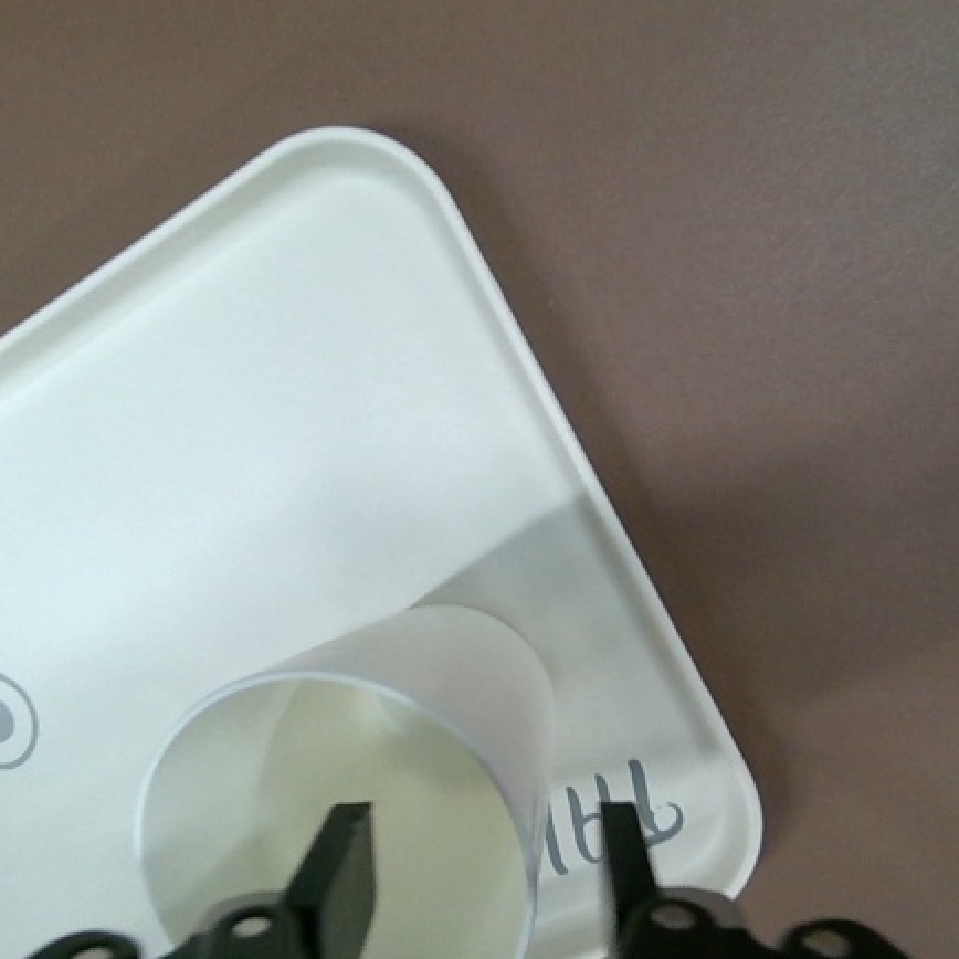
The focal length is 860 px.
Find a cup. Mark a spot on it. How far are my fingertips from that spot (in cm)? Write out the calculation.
Where the fingertips would meet: pixel (483, 845), depth ~ 16.4 cm
Cup: pixel (253, 761), depth ~ 18.7 cm
Forward = object depth - fingertip depth = 18.7 - 16.4 = 2.3 cm
Right of the fingertips ~ -5.2 cm
Down from the fingertips ~ -1.0 cm
Total distance = sqrt(forward**2 + right**2 + down**2) = sqrt(2.3**2 + (-5.2)**2 + (-1.0)**2) = 5.8 cm
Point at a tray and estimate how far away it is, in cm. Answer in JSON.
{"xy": [281, 429], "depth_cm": 22.8}
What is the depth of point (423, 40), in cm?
20.7
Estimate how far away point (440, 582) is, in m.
0.228
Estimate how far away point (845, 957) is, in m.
0.104
